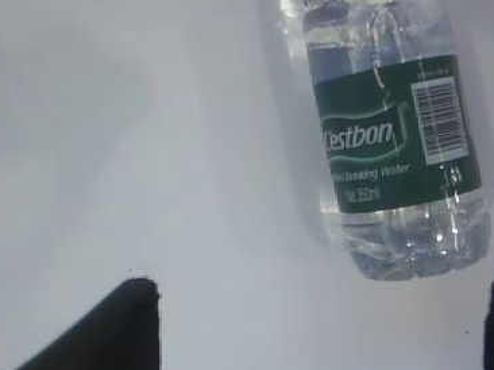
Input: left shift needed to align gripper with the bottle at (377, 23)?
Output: Nope.
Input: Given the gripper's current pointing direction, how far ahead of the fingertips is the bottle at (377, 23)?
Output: About 16 cm.
